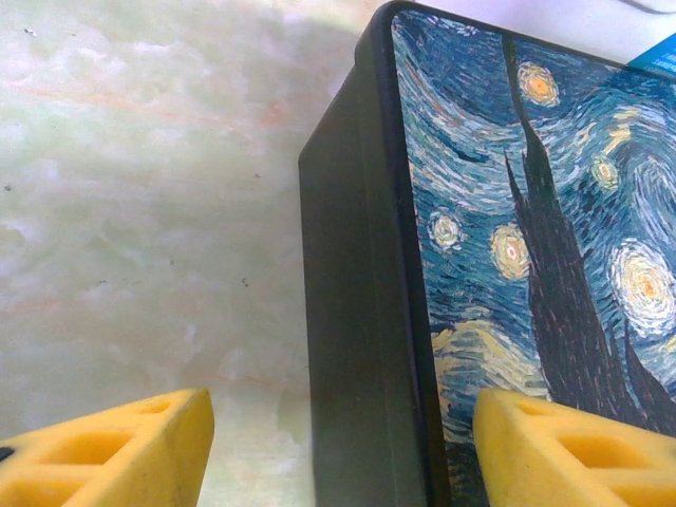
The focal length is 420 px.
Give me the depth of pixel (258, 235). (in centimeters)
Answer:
approximately 18 centimeters
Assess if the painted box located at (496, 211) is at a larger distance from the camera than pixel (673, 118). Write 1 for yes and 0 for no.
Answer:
0
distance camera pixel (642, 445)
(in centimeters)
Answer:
approximately 6 centimeters
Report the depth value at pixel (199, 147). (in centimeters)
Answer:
approximately 18 centimeters
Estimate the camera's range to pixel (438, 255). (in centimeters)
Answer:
approximately 10 centimeters
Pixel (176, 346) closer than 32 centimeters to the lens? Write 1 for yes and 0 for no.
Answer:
1
